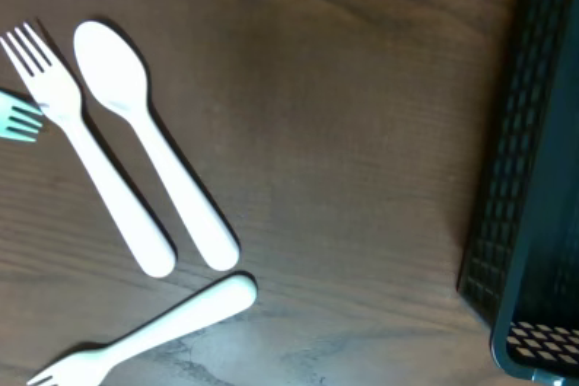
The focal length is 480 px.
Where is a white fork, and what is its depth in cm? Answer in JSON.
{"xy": [50, 82], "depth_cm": 27.4}
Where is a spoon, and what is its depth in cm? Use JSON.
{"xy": [108, 60], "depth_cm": 27.1}
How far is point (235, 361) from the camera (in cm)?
31.0
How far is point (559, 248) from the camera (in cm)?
30.5
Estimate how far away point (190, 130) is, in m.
0.285
